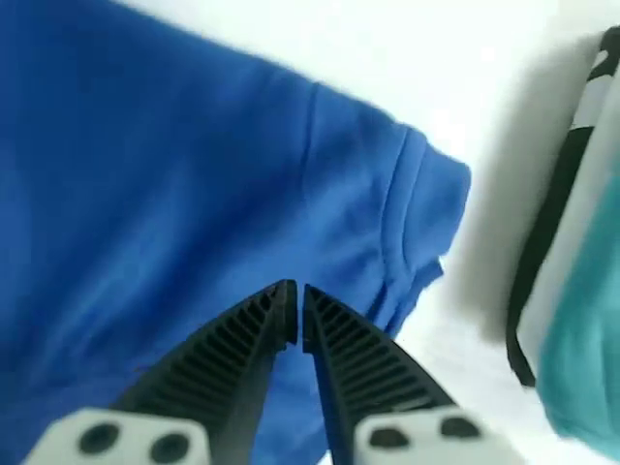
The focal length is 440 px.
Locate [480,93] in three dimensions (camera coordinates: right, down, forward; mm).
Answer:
(67, -58, 182)

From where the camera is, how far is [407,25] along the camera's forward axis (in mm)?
178

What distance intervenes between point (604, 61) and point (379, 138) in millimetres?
95

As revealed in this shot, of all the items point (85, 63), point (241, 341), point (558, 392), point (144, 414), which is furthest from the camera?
point (85, 63)

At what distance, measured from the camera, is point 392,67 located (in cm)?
17.8

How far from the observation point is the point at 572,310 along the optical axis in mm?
143

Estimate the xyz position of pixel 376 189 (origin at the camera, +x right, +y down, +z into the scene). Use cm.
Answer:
(2.3, -1.8, 17.8)

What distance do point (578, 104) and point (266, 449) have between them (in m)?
0.195

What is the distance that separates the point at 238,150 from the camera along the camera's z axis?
0.174 meters

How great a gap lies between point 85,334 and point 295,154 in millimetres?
108

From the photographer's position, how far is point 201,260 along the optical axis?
0.566ft

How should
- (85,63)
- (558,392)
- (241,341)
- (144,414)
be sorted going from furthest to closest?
(85,63) → (558,392) → (241,341) → (144,414)

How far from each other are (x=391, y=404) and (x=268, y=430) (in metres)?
0.113

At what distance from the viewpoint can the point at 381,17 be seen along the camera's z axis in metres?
0.177

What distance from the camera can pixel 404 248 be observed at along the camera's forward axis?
18.0cm

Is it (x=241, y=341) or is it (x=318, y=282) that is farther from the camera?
(x=318, y=282)

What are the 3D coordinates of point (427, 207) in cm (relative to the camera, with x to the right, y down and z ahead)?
(4.5, -1.0, 18.1)

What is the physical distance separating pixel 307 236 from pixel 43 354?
0.365 feet

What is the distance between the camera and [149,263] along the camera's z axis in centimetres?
17.2

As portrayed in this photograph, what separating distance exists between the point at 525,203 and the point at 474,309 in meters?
0.050

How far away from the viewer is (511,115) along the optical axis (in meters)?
0.184

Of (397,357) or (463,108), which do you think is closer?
(397,357)

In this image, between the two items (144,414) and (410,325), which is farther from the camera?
(410,325)
